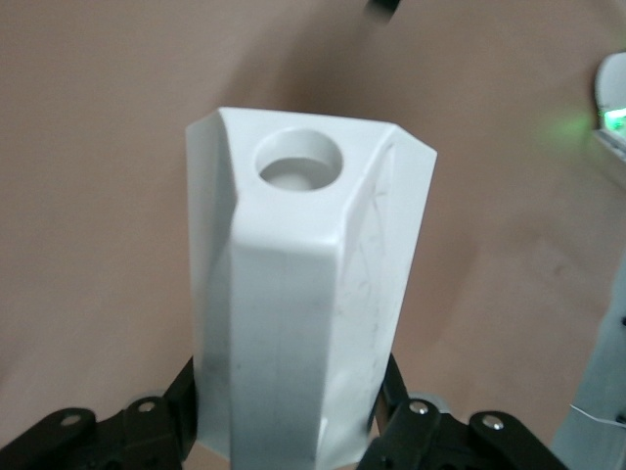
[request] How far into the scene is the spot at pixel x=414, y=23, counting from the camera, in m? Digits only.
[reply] 0.580
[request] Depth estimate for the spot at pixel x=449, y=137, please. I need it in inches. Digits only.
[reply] 23.8
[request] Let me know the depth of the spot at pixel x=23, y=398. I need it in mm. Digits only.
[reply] 416
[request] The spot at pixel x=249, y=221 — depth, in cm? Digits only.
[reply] 8.9
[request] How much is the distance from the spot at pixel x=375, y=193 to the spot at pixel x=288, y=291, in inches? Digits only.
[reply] 1.4
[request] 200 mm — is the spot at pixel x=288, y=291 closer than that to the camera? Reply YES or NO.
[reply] YES.
